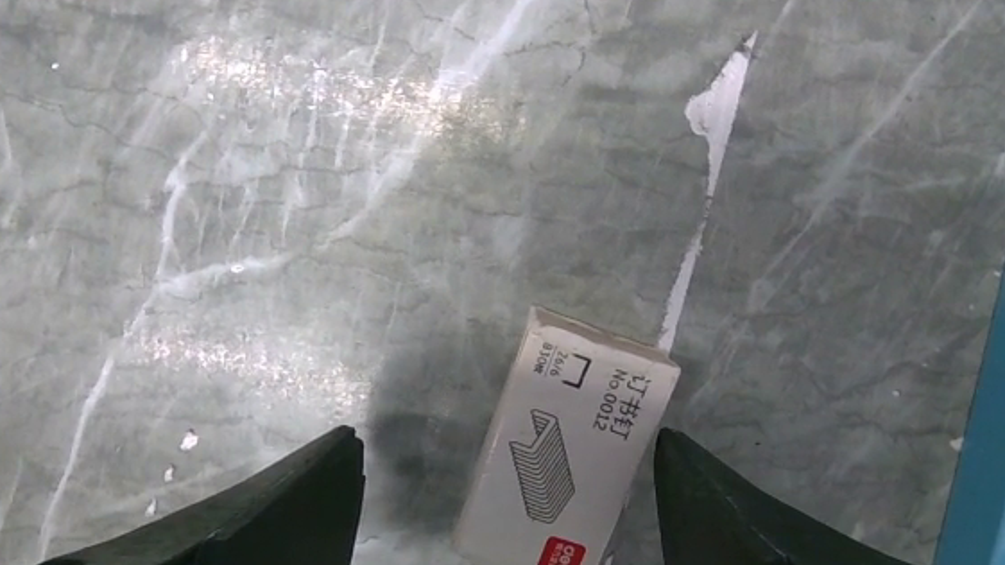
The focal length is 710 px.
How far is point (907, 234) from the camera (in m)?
0.143
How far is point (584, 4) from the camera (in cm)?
13.5
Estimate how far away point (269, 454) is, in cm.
16.1
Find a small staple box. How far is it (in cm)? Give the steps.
Position in the image: (566, 470)
Endpoints: (489, 427), (632, 479)
Apparent size = √((632 − 489)² + (479 − 427)²) = 152 px
Real size ≈ 3.1 cm
Distance = focal length × real size / apparent size = 710 × 3.1 / 152 = 14.5 cm
